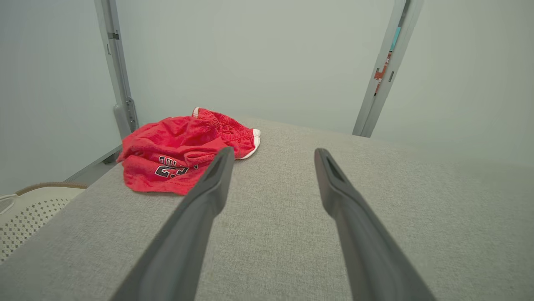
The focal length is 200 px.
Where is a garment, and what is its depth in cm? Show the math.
Position in the image: (171, 149)
Opposite edges: (123, 173), (257, 129)
Size in pixels = √((257 − 123)² + (173 − 129)²) = 141 px
Actual size ≈ 21.8 cm
Distance = focal length × actual size ÷ size in pixels = 200 × 21.8 ÷ 141 = 30.9 cm
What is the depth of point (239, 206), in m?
0.260
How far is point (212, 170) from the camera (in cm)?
8.8
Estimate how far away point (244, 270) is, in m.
0.198
